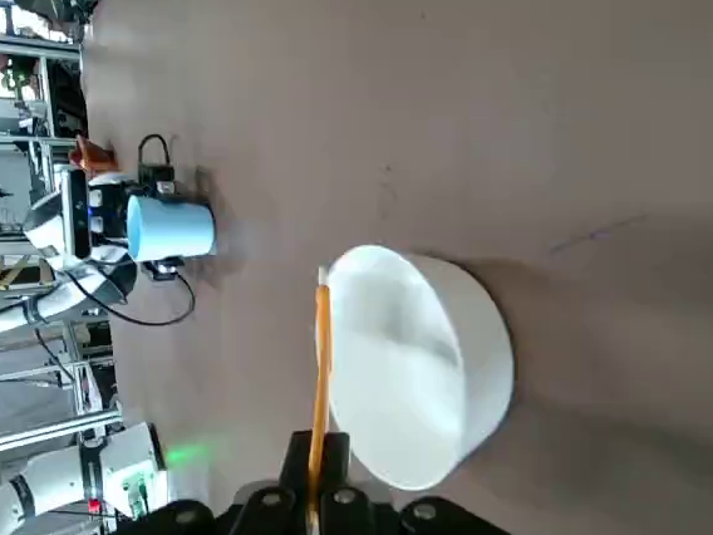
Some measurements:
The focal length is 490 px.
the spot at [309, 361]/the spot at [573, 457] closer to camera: The spot at [573, 457]
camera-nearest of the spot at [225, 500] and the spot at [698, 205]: The spot at [698, 205]
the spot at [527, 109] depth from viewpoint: 0.211 metres
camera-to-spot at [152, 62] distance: 0.740 metres
